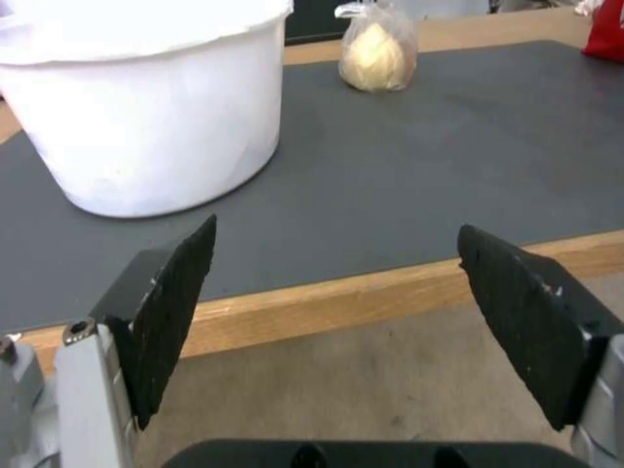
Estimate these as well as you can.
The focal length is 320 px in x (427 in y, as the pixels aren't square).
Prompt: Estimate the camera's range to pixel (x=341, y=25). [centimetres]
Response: about 63.0cm

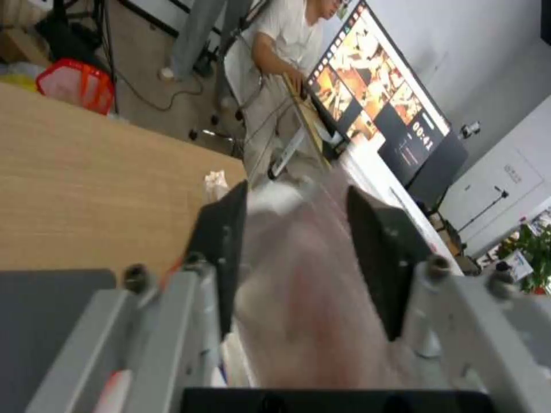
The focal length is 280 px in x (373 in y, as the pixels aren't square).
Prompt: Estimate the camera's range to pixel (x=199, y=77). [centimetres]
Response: about 273.1cm

